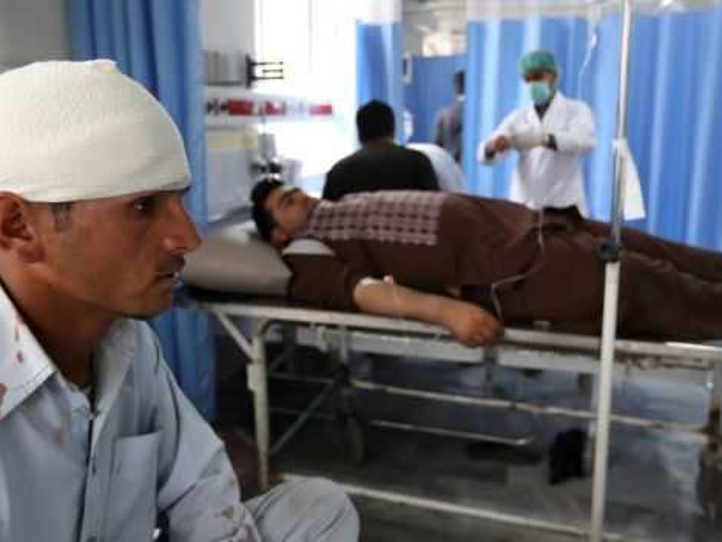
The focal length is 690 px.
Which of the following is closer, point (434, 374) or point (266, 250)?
point (266, 250)

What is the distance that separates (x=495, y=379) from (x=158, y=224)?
2555 mm

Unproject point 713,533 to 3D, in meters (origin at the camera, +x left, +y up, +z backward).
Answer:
(-1.06, -0.79, -2.03)

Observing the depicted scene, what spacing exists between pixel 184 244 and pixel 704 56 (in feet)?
10.4

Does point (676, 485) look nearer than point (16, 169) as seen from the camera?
No

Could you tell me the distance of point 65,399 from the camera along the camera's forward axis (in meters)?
0.93

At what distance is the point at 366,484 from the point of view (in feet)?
7.68

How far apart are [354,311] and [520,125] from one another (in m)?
1.77

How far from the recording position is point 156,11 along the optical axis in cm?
228

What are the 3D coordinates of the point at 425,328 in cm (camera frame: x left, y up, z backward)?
(-17, -15, -185)

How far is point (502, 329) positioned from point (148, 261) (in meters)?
1.08

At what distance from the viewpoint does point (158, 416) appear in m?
1.18

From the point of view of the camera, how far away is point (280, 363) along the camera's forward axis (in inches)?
129

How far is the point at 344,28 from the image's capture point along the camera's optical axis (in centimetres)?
420

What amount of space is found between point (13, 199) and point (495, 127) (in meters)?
3.20

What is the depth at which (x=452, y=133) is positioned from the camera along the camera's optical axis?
4.57 meters

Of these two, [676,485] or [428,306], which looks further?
[676,485]

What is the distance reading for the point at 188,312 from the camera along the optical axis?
8.11 feet

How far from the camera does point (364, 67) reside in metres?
4.21

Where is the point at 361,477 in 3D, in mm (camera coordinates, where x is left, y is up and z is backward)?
(-3, -715, -2380)

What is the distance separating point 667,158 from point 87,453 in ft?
10.8

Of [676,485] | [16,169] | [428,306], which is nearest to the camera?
[16,169]

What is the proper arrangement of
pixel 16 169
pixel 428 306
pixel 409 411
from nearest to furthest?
pixel 16 169 → pixel 428 306 → pixel 409 411
